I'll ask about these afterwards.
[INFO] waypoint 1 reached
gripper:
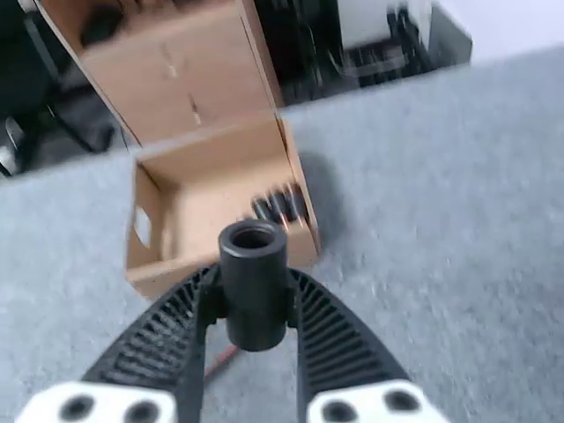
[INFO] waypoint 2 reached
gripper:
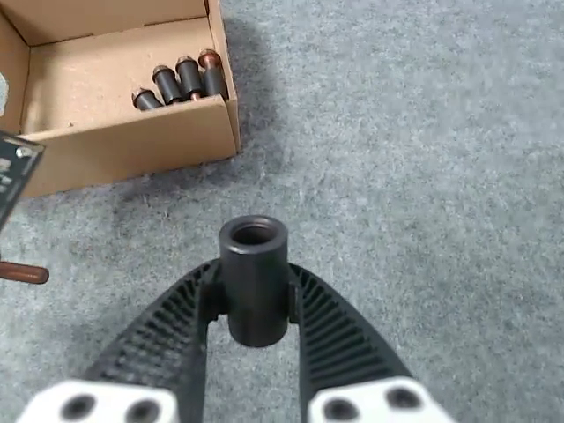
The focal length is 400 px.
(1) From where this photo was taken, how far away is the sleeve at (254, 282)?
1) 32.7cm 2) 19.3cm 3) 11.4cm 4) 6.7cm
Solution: 3
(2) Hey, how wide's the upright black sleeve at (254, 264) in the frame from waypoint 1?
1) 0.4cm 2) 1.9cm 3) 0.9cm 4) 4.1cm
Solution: 2
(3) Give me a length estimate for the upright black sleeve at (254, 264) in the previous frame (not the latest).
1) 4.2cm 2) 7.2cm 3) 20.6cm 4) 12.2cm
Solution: 1
